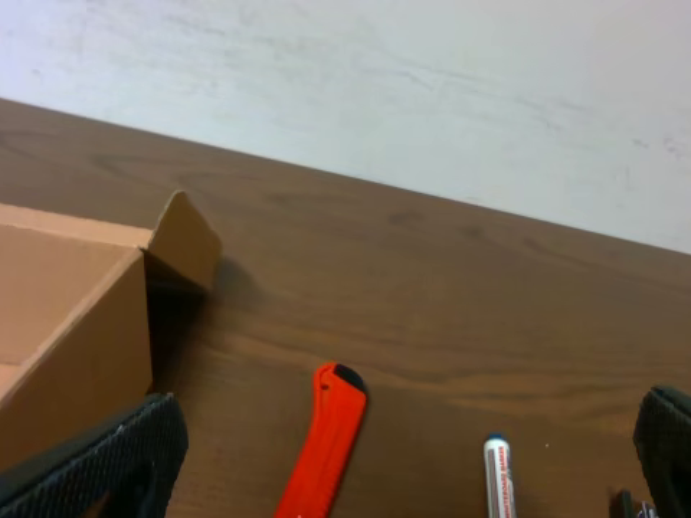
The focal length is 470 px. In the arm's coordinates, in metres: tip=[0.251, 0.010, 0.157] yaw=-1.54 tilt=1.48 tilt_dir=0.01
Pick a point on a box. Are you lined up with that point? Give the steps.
Box: pixel (52, 272)
Spot straight below the gripper: below the picture
Error right in the picture ≈ -0.175 m
Error up in the picture ≈ 0.143 m
Picture right, in the arm's axes = (cos(yaw), sin(yaw)) = (cos(-1.54), sin(-1.54)) = (0.031, -1.000)
Picture up, in the arm's axes = (-sin(yaw), cos(yaw)) = (1.000, 0.031)
Move = error right × picture right + error up × picture up = -0.175 × (0.031, -1.000) + 0.143 × (1.000, 0.031) = (0.138, 0.179) m
Target = tip + move = (0.251, 0.010) + (0.138, 0.179) = (0.389, 0.189) m
Distance to move = √(0.138² + 0.179²) = 0.226 m
Lined up (within 0.02 m)? 0.226 ≥ 0.02, so no
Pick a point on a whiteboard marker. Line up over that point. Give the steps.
Whiteboard marker: pixel (500, 488)
Spot straight below the gripper: below the picture
Error right in the picture ≈ 0.086 m
Error up in the picture ≈ 0.101 m
Picture right, in the arm's axes = (cos(yaw), sin(yaw)) = (cos(-1.54), sin(-1.54)) = (0.031, -1.000)
Picture up, in the arm's axes = (-sin(yaw), cos(yaw)) = (1.000, 0.031)
Move = error right × picture right + error up × picture up = 0.086 × (0.031, -1.000) + 0.101 × (1.000, 0.031) = (0.104, -0.083) m
Target = tip + move = (0.251, 0.010) + (0.104, -0.083) = (0.355, -0.073) m
Distance to move = √(0.104² + (-0.083)²) = 0.133 m
Lined up before the move (within 0.02 m)? 0.133 ≥ 0.02, so no
